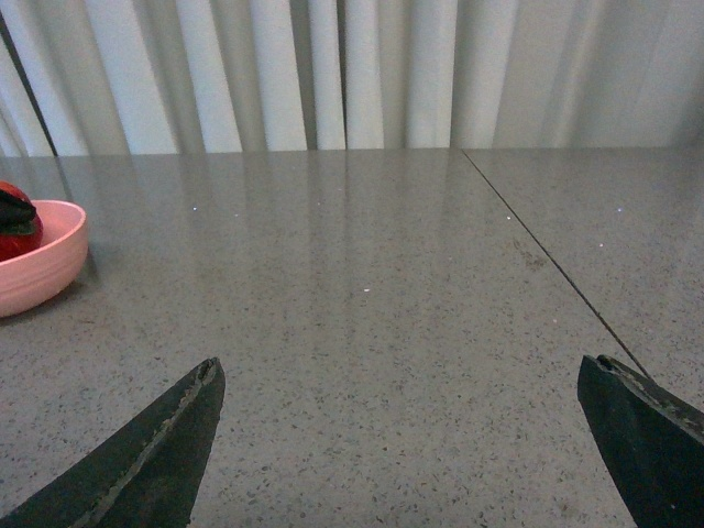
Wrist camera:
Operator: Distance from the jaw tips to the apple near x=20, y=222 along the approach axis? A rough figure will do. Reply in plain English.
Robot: 0.22 m.
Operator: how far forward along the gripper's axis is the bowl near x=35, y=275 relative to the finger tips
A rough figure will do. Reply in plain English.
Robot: Estimated 0.19 m.
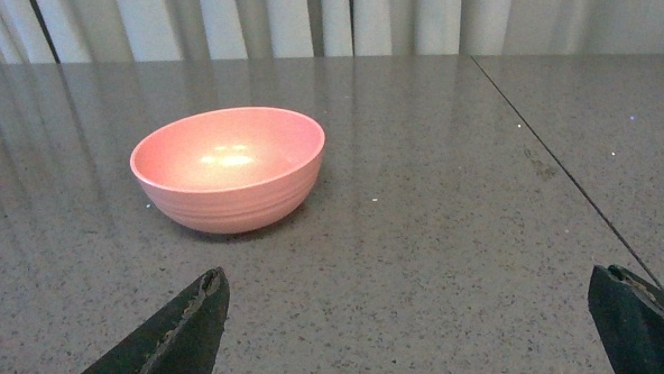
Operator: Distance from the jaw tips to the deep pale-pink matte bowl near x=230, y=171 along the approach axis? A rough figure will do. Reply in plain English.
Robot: 0.27 m.
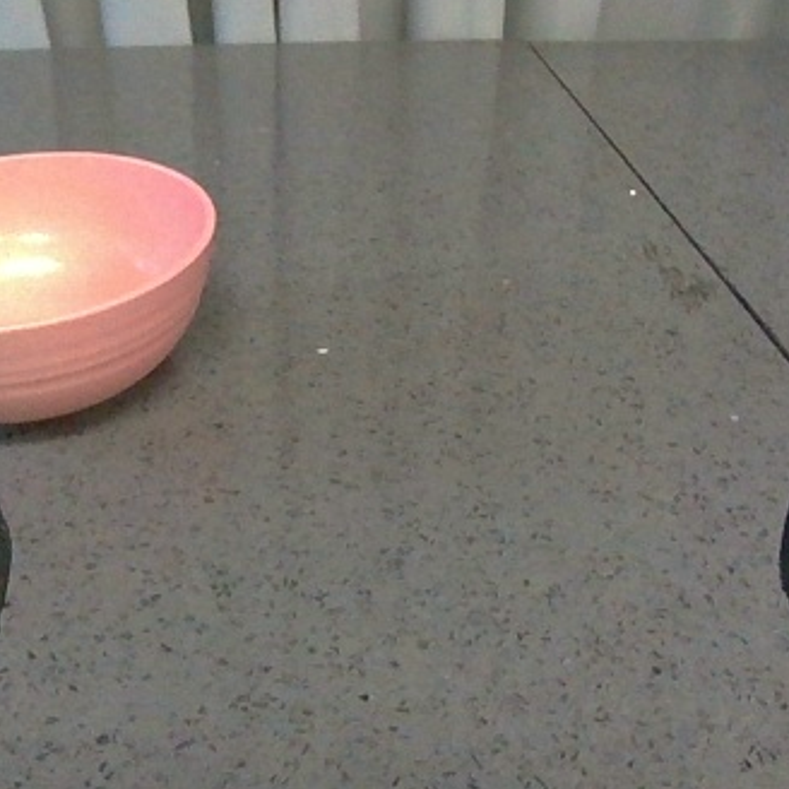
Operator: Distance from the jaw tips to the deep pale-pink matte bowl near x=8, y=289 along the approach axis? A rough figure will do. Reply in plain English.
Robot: 0.27 m.
